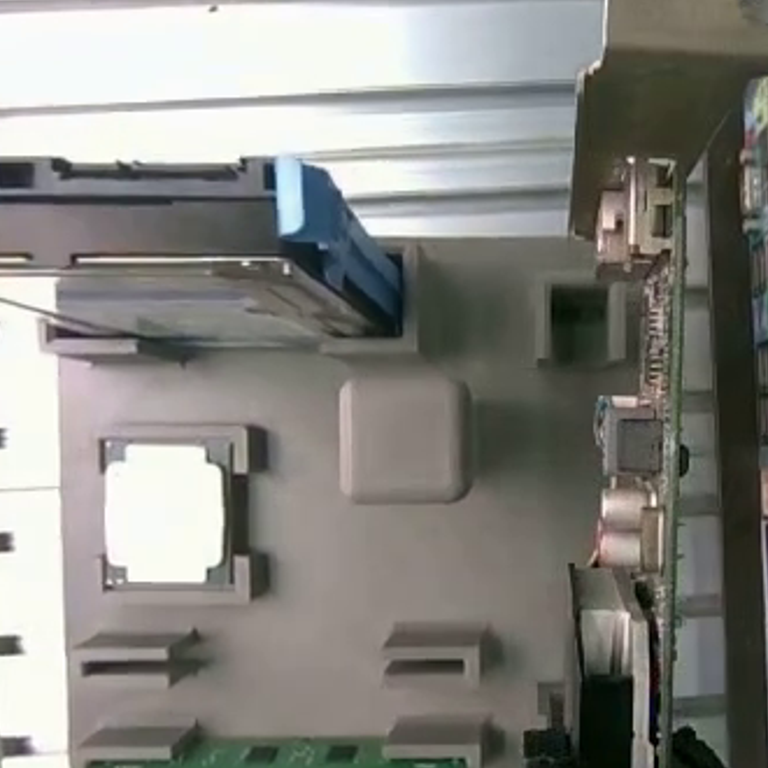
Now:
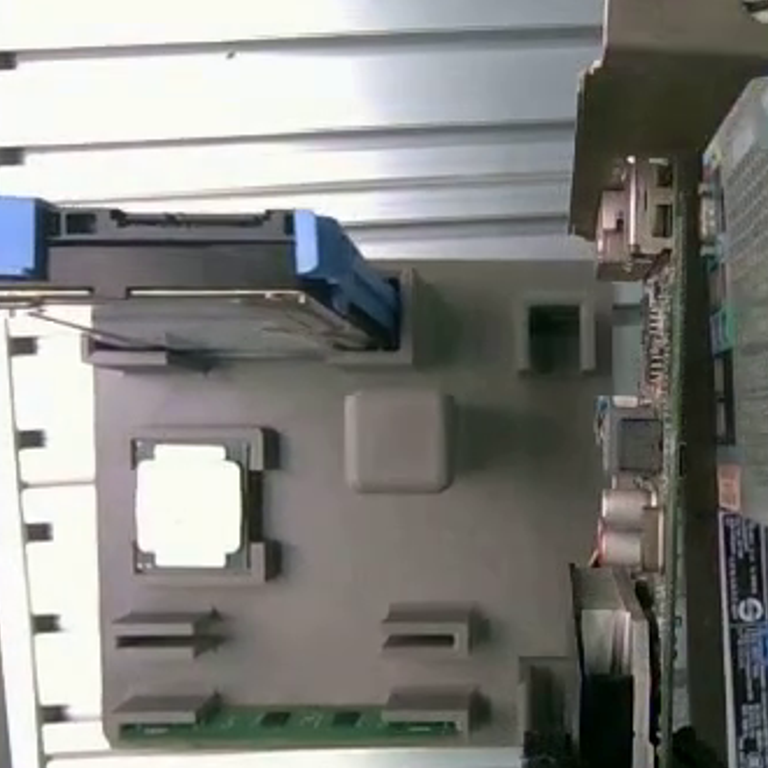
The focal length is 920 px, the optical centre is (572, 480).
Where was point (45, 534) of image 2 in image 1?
[4, 544]
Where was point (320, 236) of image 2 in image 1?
[306, 190]
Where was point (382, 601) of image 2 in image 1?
[384, 623]
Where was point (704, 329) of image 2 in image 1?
[745, 315]
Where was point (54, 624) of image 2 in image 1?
[15, 647]
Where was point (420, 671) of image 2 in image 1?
[425, 700]
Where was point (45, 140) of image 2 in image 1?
[4, 103]
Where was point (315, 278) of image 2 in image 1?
[301, 241]
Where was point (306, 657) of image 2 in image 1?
[297, 683]
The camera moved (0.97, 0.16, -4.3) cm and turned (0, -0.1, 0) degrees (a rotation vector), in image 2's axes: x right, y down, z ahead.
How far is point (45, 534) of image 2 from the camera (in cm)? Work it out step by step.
In image 1: (4, 544)
Lens distortion: too large to triangulate
Depth by eye ≈ 39.8 cm
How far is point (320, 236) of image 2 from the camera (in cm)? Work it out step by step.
In image 1: (306, 190)
Lens distortion: small
Corrected for the turn = (306, 190) rotated by (0, 0.1, 0) degrees = (308, 190)
Parallax in y = 190 - 236 = -46 px
Pixels from centre = 190 - 480 = -290 px
Depth = (focal length * move down - pixels from centre * move ahead) / parallax = (920 * 0.16 - (-290) * (-4.3)) / (-46) = (147.2 - 1247) / (-46) = -1099.8 / (-46) = 23.9 cm
